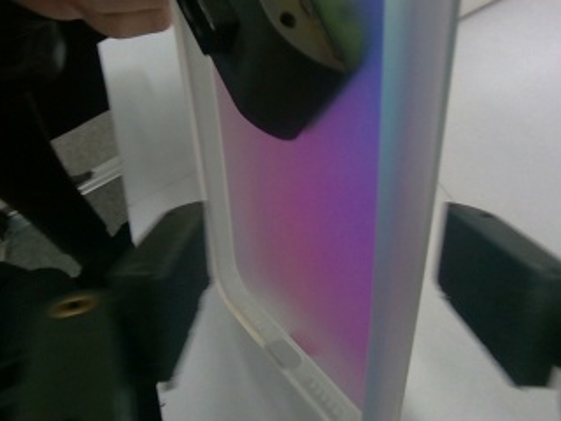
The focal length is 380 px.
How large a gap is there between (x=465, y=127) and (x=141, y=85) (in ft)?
0.963

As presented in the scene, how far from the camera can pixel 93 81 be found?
129.8 cm

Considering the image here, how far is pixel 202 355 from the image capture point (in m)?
0.219

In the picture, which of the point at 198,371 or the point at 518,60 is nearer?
the point at 198,371

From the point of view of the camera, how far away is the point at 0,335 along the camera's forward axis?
27.2 cm

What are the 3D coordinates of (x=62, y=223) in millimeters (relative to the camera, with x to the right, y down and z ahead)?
(-244, 15, 430)

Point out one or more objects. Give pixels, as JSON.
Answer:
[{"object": "case", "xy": [312, 228]}]

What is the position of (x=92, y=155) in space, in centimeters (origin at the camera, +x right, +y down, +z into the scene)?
(-69.8, -20.5, 142.3)

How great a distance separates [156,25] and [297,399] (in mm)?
185

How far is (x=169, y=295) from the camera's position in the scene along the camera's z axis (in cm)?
7.2

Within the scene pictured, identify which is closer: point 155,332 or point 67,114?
point 155,332

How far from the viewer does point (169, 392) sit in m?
0.215

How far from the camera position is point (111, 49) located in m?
0.421

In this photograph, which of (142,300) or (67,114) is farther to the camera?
(67,114)

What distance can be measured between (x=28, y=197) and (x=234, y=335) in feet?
1.002

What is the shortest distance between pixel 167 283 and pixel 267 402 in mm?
152

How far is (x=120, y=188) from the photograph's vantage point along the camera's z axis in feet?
4.260

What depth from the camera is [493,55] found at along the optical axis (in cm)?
26.5
